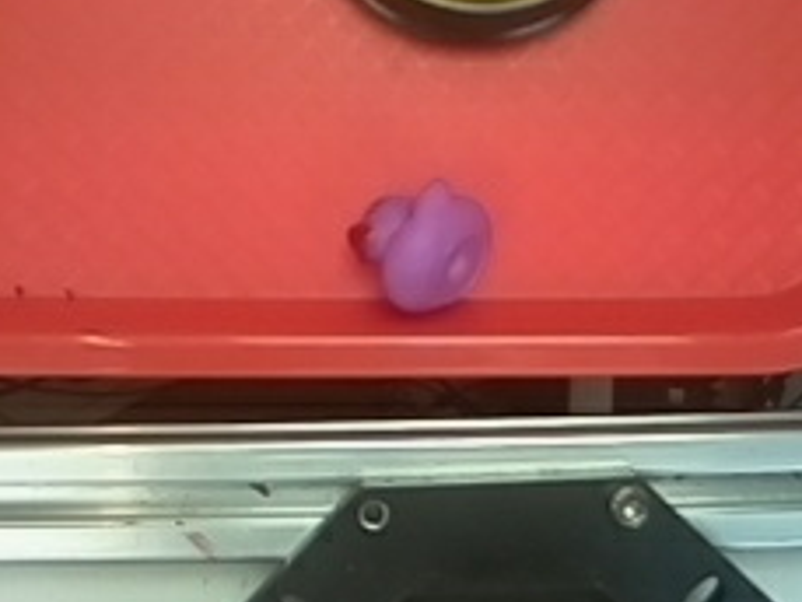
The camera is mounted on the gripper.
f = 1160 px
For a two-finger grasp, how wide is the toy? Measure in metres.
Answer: About 0.030 meters.
